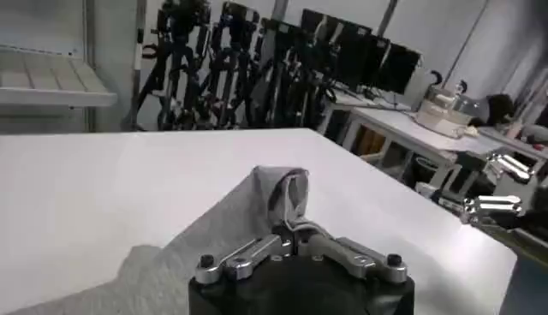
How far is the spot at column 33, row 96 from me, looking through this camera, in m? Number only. 0.697
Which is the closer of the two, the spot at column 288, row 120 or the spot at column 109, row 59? spot at column 109, row 59
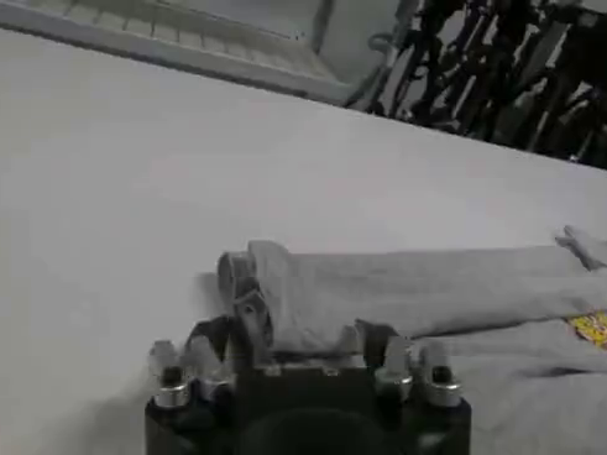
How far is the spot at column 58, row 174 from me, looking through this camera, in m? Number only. 0.322
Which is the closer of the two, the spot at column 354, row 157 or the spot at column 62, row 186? spot at column 62, row 186
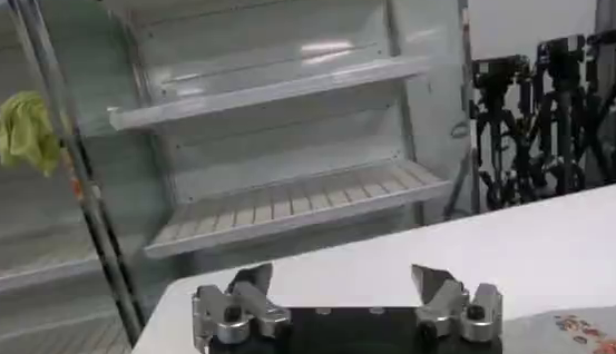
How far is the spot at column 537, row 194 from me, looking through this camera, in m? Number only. 1.280
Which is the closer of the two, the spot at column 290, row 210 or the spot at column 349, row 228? spot at column 290, row 210
